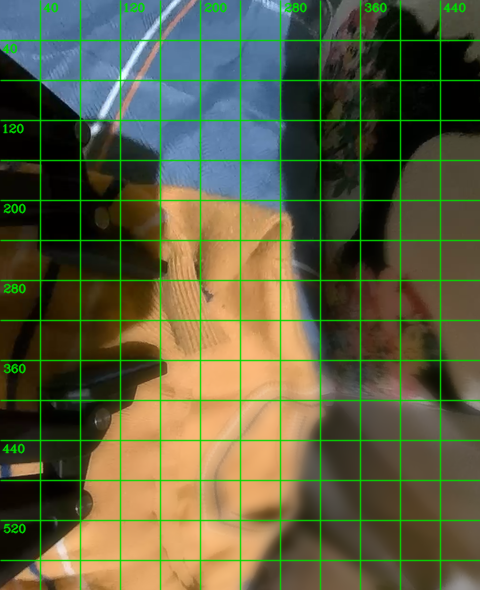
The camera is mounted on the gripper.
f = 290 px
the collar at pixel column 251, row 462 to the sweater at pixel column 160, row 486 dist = 6.8 cm
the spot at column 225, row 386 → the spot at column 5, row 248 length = 12.8 cm
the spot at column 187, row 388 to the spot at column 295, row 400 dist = 7.2 cm
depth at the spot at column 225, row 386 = 15.5 cm
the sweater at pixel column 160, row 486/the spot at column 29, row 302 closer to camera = the spot at column 29, row 302
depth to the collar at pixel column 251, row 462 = 17.1 cm
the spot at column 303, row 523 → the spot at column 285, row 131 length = 33.3 cm
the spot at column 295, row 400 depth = 17.1 cm
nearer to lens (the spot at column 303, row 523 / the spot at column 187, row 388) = the spot at column 187, row 388
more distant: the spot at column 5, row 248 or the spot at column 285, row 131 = the spot at column 285, row 131
